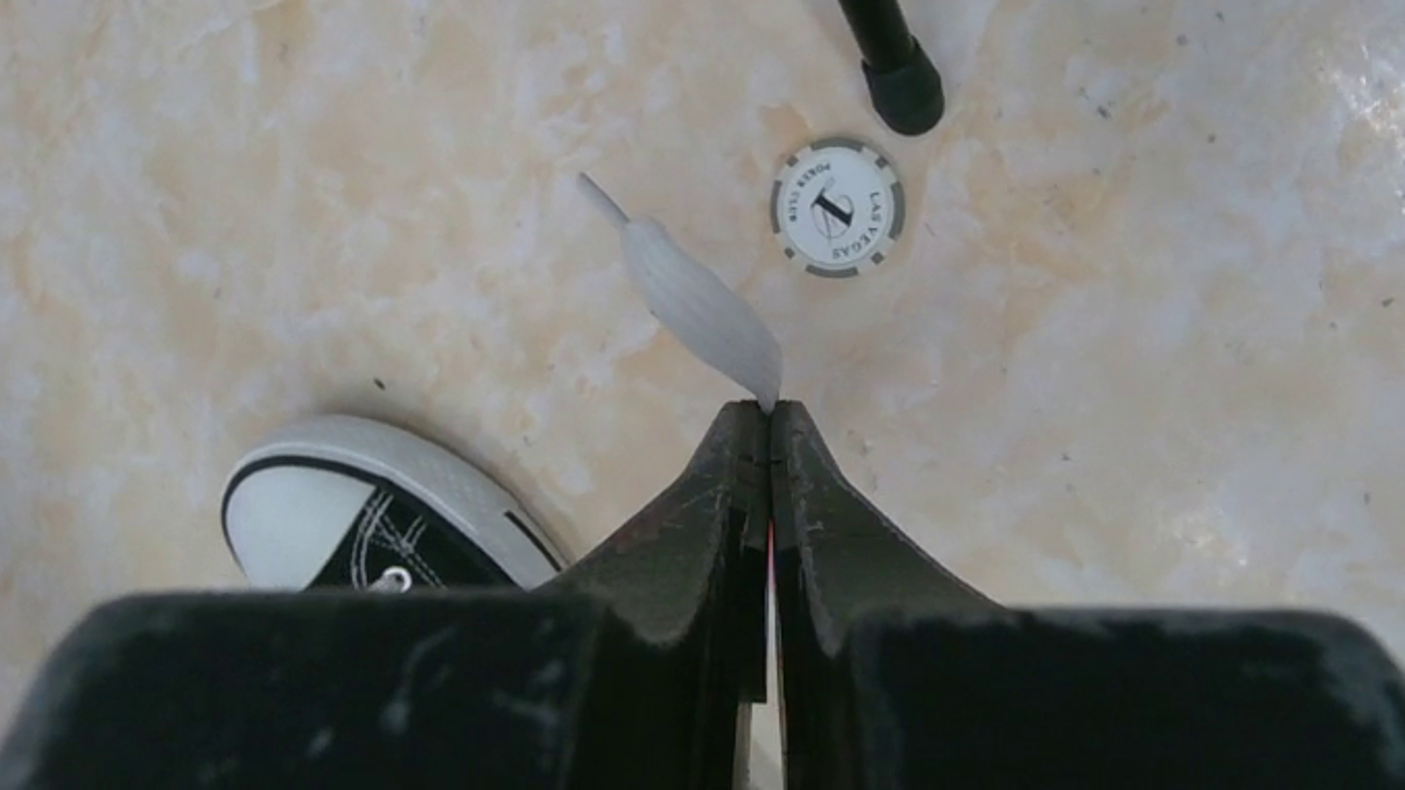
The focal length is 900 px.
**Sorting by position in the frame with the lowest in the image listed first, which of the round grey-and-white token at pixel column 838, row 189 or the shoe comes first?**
The shoe

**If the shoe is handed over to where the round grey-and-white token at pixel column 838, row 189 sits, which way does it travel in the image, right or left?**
Right

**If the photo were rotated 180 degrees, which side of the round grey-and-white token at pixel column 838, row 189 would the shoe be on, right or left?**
Right

